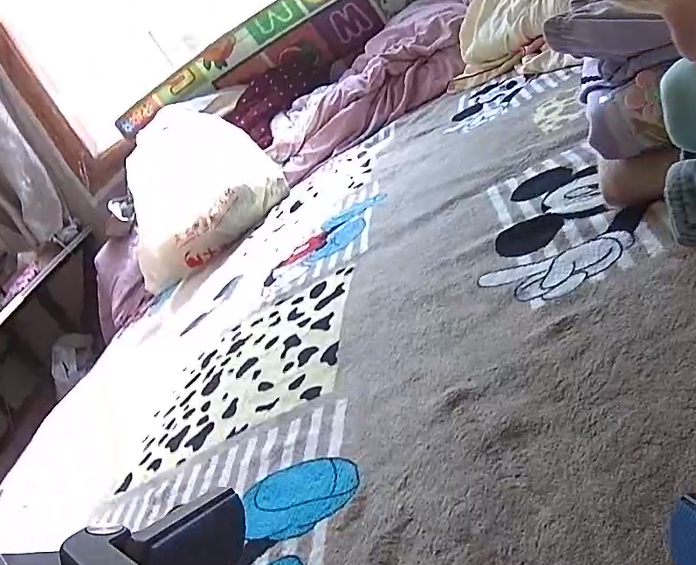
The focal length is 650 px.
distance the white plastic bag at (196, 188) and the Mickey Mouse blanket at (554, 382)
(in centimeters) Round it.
The distance of the white plastic bag at (196, 188) from the Mickey Mouse blanket at (554, 382) is about 107 centimeters.

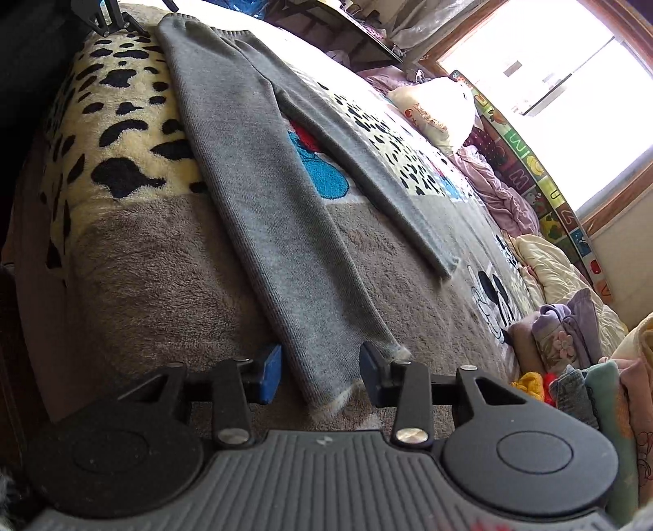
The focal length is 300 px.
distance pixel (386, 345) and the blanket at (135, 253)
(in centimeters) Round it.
The distance of pixel (386, 345) from the blanket at (135, 253) is about 16 centimeters.

